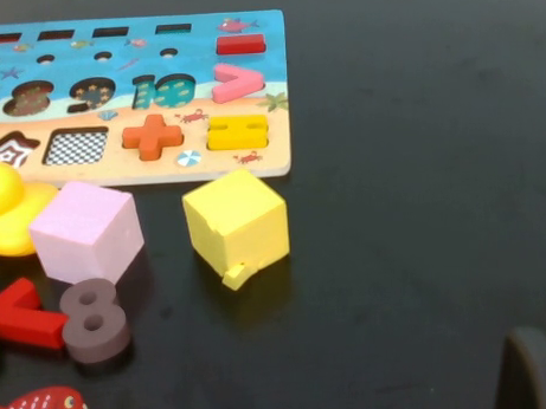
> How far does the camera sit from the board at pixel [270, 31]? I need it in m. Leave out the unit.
0.437
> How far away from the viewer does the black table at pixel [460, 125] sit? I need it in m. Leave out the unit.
0.359
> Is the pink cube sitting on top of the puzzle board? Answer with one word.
No
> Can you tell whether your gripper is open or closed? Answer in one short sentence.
I can't tell, because only a dark blurry part at the right edge might be my gripper.
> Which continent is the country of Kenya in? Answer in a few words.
Africa
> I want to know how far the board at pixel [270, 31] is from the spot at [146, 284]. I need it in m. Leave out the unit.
0.206
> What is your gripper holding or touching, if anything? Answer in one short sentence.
My gripper doesn't appear to be holding or touching anything in view.
